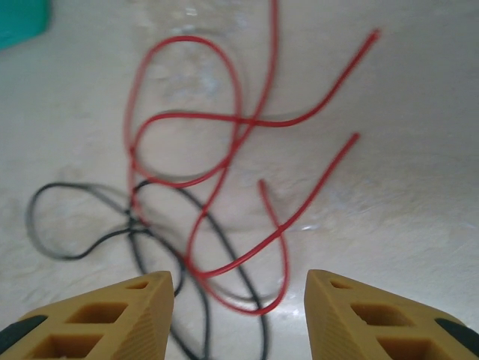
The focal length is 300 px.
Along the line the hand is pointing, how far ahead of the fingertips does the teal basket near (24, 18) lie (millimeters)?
Approximately 194mm.
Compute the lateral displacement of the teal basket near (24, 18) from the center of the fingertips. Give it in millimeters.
172mm to the left, approximately.
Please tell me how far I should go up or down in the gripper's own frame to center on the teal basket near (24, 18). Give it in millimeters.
Target offset 81mm up.
